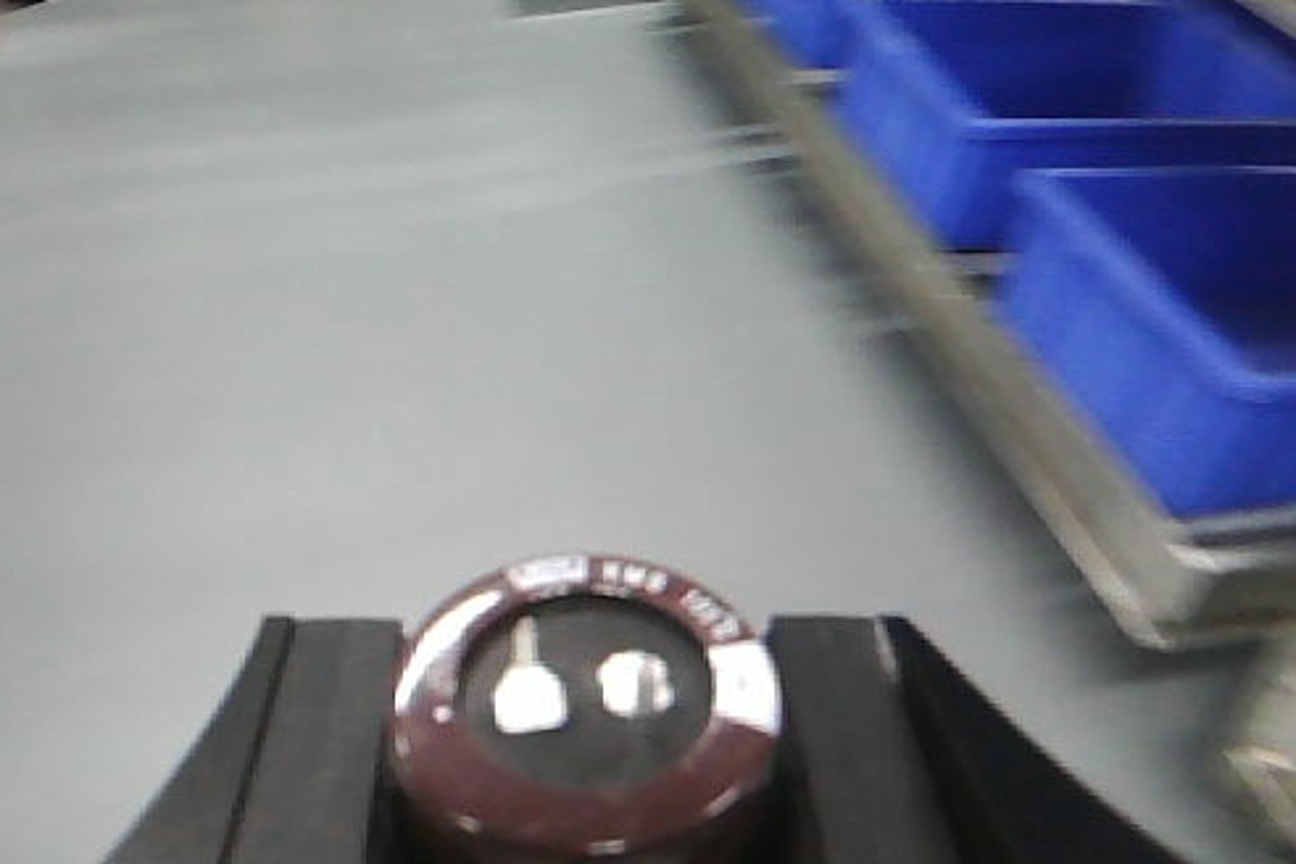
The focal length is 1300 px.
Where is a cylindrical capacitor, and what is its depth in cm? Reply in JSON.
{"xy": [586, 723], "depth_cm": 11.0}
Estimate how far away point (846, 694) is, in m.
0.114
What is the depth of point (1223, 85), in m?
1.762
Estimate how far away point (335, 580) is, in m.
1.528
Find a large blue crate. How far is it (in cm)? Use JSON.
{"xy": [1176, 346], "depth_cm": 123.4}
